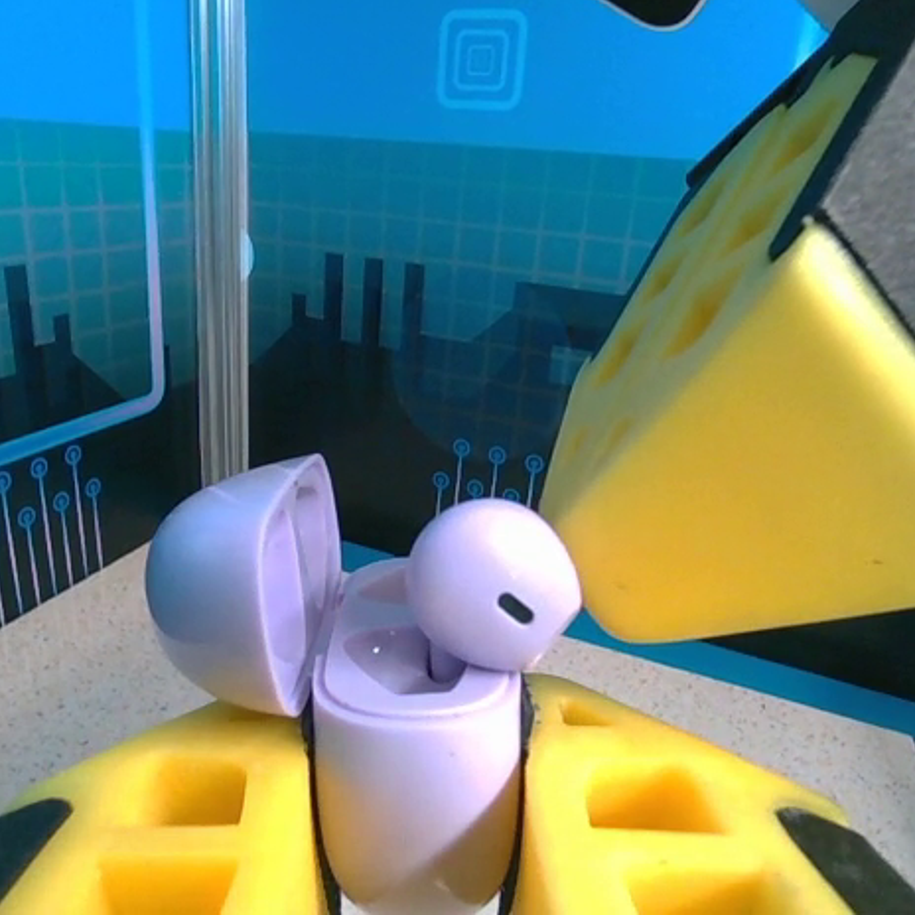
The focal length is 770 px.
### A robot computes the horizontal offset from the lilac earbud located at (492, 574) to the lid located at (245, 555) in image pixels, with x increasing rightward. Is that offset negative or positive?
negative

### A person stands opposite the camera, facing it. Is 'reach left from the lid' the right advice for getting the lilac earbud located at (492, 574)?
yes

